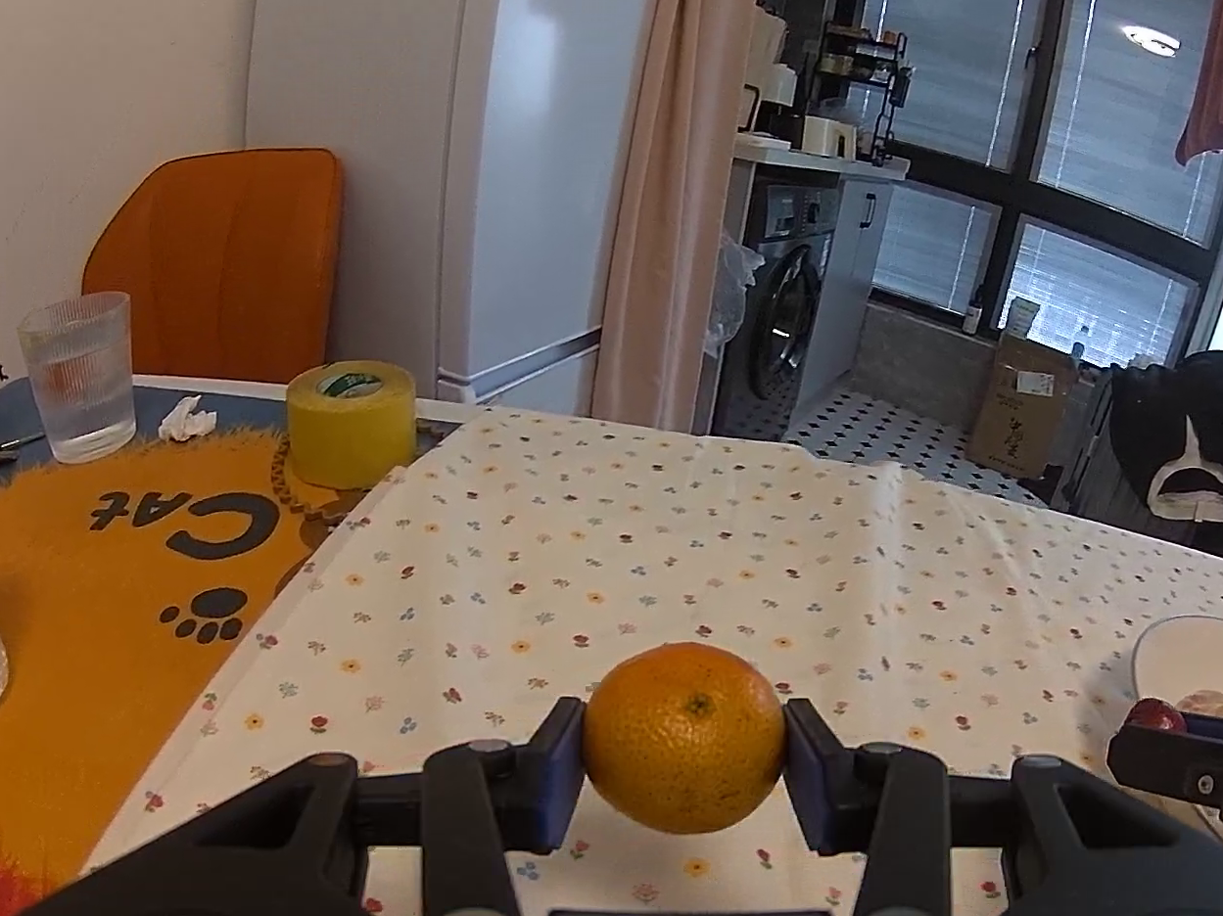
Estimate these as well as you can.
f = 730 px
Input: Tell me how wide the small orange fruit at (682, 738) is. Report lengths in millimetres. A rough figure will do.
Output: 38 millimeters.
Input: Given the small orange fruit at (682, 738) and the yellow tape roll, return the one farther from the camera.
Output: The yellow tape roll.
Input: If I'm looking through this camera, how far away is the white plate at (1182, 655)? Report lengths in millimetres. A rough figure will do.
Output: 323 millimeters.
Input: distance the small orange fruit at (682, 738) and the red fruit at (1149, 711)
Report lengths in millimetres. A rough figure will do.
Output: 153 millimeters.
